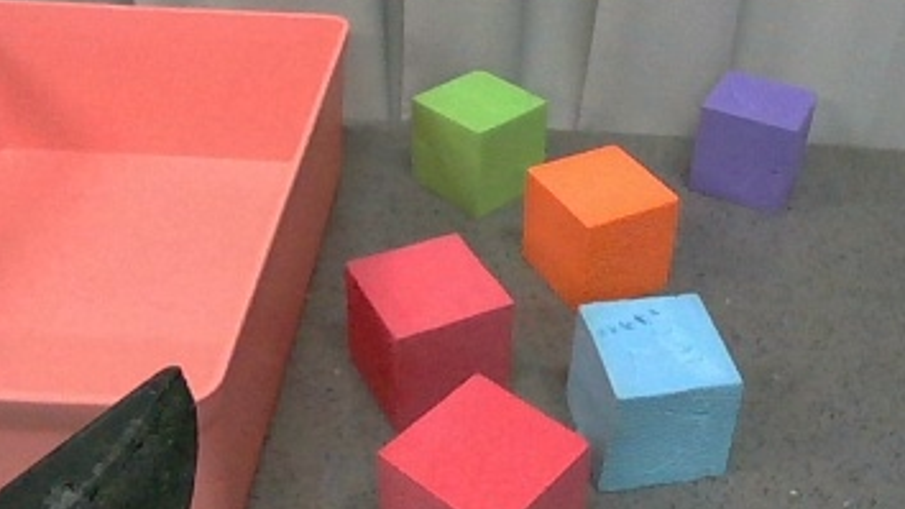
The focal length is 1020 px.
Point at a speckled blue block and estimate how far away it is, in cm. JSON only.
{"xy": [655, 384], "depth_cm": 42.5}
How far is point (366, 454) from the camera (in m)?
0.46
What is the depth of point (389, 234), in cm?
60.9
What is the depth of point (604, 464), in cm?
44.1
